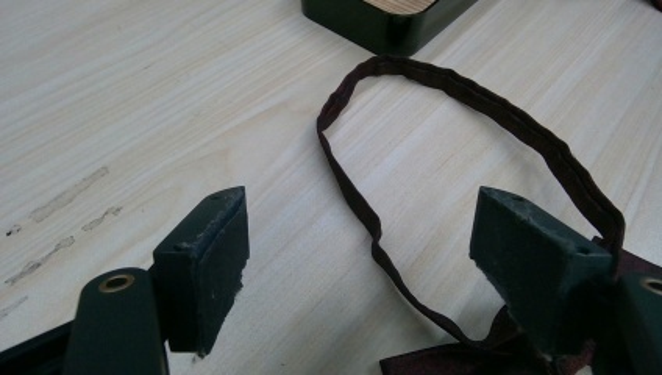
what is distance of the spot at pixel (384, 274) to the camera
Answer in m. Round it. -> The distance between the lens and the spot at pixel (384, 274) is 0.15 meters.
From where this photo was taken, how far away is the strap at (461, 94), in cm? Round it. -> Looking through the camera, the strap at (461, 94) is about 20 centimeters away.
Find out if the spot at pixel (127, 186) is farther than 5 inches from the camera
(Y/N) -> Y
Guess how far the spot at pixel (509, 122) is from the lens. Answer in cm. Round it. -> The spot at pixel (509, 122) sits 18 centimeters from the camera.
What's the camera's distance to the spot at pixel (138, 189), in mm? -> Seen from the camera, the spot at pixel (138, 189) lies at a depth of 167 millimeters.
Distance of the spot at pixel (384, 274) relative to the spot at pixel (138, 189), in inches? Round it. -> The spot at pixel (138, 189) and the spot at pixel (384, 274) sit about 5 inches from each other.
